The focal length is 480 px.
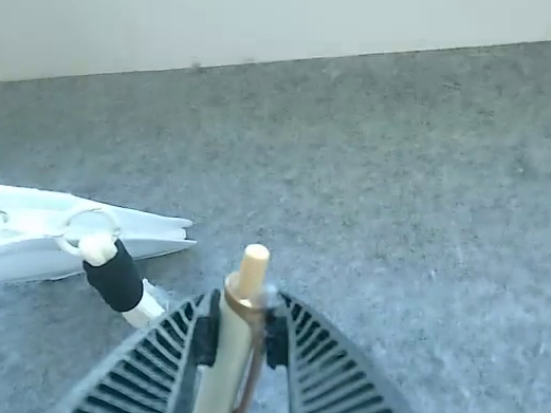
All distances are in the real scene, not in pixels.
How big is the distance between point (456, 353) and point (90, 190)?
318 mm

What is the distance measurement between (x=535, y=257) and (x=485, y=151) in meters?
0.093

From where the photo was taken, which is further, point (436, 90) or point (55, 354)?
point (436, 90)

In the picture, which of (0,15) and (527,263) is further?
(0,15)

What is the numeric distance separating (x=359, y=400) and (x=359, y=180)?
27.7cm

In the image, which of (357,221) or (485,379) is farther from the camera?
(357,221)

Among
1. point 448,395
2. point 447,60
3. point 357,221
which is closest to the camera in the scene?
point 448,395

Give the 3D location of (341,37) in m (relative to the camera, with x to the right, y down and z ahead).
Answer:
(0.062, -0.161, 0.458)

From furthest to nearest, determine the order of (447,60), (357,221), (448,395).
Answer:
(447,60)
(357,221)
(448,395)

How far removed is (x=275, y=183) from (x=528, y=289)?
0.187 m

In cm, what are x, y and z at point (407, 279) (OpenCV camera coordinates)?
(8.1, 4.5, 29.4)

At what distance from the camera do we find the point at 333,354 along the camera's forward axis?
0.335 feet

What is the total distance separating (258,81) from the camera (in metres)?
0.471

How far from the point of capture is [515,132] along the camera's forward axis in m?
0.353

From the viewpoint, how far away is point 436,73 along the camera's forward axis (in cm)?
42.0

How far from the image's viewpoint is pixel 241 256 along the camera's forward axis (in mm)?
333

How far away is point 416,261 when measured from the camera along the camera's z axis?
0.988 ft

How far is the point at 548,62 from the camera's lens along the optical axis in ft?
1.311

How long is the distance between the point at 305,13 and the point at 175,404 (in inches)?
16.62

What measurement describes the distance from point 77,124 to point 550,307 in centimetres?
44.5

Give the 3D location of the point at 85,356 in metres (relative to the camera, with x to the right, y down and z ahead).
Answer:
(-0.123, 0.097, 0.308)

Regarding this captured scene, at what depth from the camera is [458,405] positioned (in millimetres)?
244

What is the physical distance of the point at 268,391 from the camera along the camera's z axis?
26.8cm
